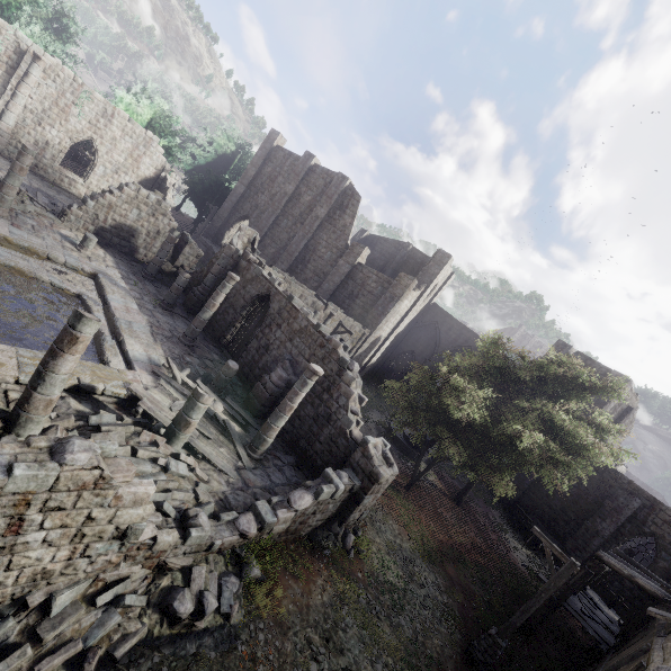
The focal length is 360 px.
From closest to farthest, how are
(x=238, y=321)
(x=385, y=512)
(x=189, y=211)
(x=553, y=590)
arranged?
(x=553, y=590) → (x=385, y=512) → (x=238, y=321) → (x=189, y=211)

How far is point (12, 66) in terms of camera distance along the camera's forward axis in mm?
21814

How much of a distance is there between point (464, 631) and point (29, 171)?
35.0 metres

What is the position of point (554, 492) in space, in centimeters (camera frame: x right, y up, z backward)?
(1644, -1180, -2718)

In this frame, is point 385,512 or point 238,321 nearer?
point 385,512

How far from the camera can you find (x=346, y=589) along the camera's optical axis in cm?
1116

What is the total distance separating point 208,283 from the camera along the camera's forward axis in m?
20.7

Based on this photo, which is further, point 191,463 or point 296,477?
point 296,477

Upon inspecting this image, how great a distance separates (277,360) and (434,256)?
21389mm

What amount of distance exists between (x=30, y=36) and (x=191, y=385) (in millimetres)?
25766

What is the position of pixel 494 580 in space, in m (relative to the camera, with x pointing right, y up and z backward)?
(7.76, -11.95, -17.56)

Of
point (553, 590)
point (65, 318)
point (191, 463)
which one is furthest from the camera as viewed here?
point (65, 318)

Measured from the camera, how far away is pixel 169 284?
2223cm

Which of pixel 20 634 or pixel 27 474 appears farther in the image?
pixel 20 634

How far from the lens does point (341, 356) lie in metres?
14.8

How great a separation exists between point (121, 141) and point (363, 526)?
3070cm

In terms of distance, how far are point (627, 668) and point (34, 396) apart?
51.1ft

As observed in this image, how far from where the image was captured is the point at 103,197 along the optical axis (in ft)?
65.5

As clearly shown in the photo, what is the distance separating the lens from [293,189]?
108 ft

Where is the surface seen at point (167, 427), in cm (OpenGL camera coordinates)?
(-502, -273, -1063)

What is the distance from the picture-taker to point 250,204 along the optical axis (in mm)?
35081

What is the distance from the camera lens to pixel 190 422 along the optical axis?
31.8 ft

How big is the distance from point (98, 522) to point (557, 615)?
907 inches
